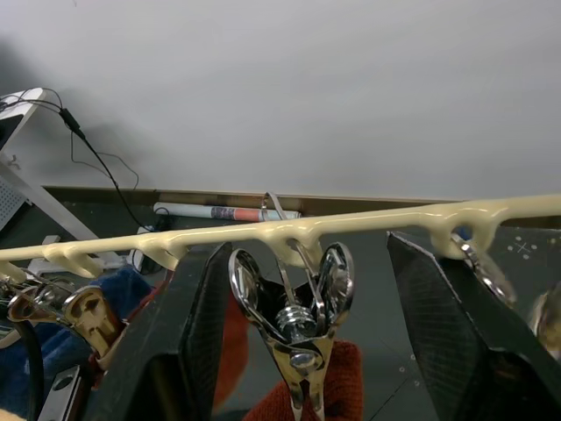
Question: Depth-wise, the point at 457,261 or the point at 145,247: which comes first? Answer in a sentence.
Answer: That would be the point at 457,261.

Question: How far apart, point to point, are the metal clip located at 297,320 and the point at 231,288? Report lengths in centimetres. No need to be exact. Tell me briefly.
Answer: Straight line: 2 centimeters.

Question: Can you tell how far the point at 309,355 is from the camera? Report lengths in centimetres. No need to be exact. Answer in a sentence.
Answer: The point at 309,355 sits about 9 centimeters away.

Question: Identify whichever of the point at 307,335 and the point at 60,100 lies farther from the camera. Answer in a sentence.
Answer: That would be the point at 60,100.

Question: What distance is there between the point at 145,247 and the point at 307,335? Report lengths in centimetres. No need to be exact. Tell me briefly.
Answer: About 6 centimeters apart.

Question: Let me know the depth of the metal clip located at 297,320. Report lengths in centimetres. No need to be exact. Answer in a sentence.
Answer: The camera is 10 centimeters from the metal clip located at 297,320.

